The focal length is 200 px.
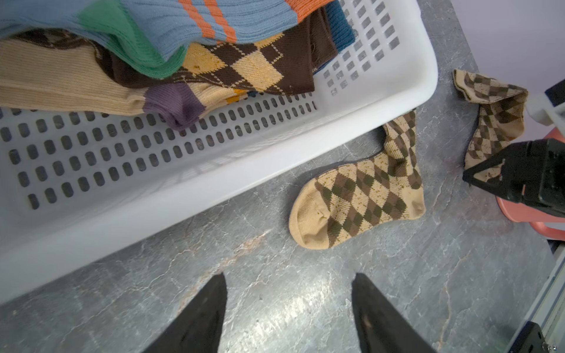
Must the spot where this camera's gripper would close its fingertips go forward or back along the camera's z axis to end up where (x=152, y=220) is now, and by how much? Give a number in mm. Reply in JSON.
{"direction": "back", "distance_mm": 18}

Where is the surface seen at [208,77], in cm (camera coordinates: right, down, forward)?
(-6.5, -7.6, 16.8)

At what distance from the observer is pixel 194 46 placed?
16.4 cm

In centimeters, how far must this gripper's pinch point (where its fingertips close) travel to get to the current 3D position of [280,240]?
10.5

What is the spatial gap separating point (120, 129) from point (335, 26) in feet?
0.691

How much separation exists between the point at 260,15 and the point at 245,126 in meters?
0.092

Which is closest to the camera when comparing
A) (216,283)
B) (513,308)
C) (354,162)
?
(216,283)

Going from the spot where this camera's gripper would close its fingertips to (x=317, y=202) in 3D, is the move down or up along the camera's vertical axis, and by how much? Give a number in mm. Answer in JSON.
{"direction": "up", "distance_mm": 23}

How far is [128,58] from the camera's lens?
0.127 meters

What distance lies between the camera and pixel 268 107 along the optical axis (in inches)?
8.65

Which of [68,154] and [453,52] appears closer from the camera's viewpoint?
[68,154]

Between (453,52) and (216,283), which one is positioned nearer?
(216,283)

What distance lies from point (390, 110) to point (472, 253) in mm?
312

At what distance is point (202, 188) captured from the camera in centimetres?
8.5

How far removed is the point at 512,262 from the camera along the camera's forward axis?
329 mm

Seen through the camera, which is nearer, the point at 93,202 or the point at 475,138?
the point at 93,202

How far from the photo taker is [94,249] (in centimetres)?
7.0

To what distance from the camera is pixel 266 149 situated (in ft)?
0.322

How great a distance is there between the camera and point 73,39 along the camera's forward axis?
0.437ft

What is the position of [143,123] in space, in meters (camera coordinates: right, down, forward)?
(-0.121, -0.041, 0.170)

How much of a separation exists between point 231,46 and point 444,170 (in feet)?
1.103

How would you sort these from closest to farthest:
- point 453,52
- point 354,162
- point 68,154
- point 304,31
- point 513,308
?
point 68,154 → point 304,31 → point 354,162 → point 513,308 → point 453,52

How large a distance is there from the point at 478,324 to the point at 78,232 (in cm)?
43.9

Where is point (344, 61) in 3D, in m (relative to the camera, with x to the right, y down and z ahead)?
(0.062, -0.109, 0.205)

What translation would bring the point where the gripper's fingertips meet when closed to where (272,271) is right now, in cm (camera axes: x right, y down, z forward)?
(-1.2, 3.7, 9.6)

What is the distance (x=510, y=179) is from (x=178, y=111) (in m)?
0.338

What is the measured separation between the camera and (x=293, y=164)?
10.2cm
